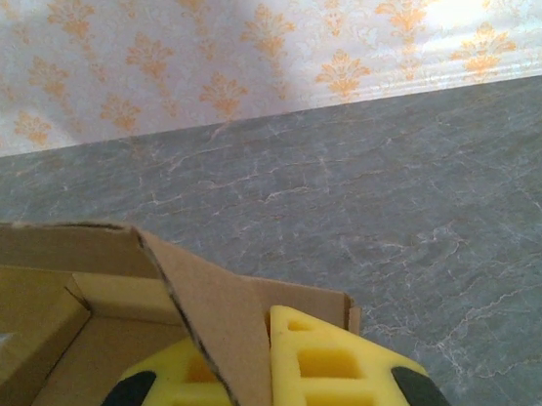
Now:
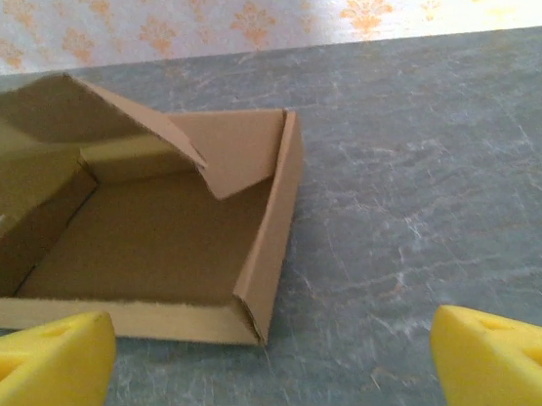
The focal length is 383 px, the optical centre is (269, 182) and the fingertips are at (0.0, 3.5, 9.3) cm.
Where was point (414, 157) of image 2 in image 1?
[429, 253]
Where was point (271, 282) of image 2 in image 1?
out of view
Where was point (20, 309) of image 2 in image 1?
out of view
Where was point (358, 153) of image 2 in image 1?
[364, 251]
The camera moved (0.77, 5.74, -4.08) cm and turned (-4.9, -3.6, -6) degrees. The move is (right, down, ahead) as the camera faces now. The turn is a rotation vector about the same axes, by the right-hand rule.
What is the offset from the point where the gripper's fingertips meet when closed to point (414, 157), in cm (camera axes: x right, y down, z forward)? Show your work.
In image 1: (429, 253)
Lens distortion: small
With the camera's turn undone = (429, 253) rotated by (4.9, 3.6, 6) degrees = (449, 239)
Parallax in y = 239 − 157 = 82 px
Pixels from centre = 239 − 182 = 57 px
Depth = (focal length × move down − pixels from centre × move ahead) ÷ parallax = (383 × 5.74 − 57 × (-4.08)) ÷ 82 = (2198.42 − (-232.56)) ÷ 82 = 2430.98 ÷ 82 = 29.6 cm
Right of the camera = (x − centre x) × depth ÷ focal length = (414 − 269) × 29.6 ÷ 383 = 11.2 cm
Down from the camera = (y − centre y) × depth ÷ focal length = (157 − 182) × 29.6 ÷ 383 = -1.9 cm
From the fingertips = (right, down, depth) − fingertips = (11.2, -1.9, 29.6) − (0.0, 3.5, 9.3) = (11.2, -5.4, 20.3) cm
Between the fingers? no
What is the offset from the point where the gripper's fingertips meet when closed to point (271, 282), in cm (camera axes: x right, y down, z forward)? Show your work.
In image 1: out of view, so can't triangulate
Depth ≈ 19.7 cm
Right of the camera = (x − centre x) × depth ÷ focal length = (271 − 269) × 19.7 ÷ 383 = 0.1 cm
Down from the camera = (y − centre y) × depth ÷ focal length = (282 − 182) × 19.7 ÷ 383 = 5.1 cm
From the fingertips = (right, down, depth) − fingertips = (0.1, 5.1, 19.7) − (0.0, 3.5, 9.3) = (0.1, 1.6, 10.4) cm
Between the fingers? no
